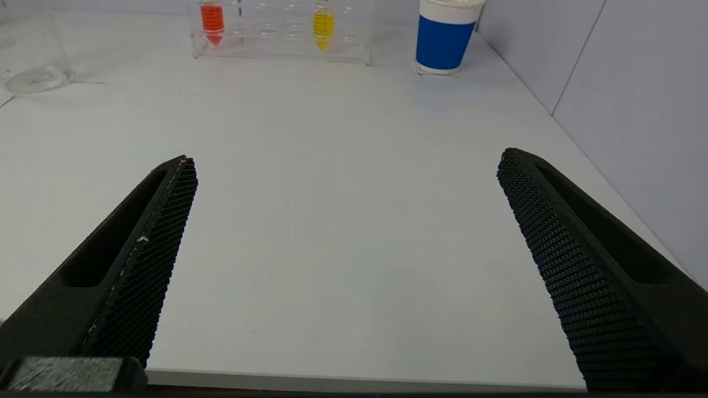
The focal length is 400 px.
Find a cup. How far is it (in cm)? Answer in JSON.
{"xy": [451, 5], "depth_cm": 45.4}
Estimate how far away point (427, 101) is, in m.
0.46
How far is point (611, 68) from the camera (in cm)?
35.8
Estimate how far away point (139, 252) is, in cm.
8.2
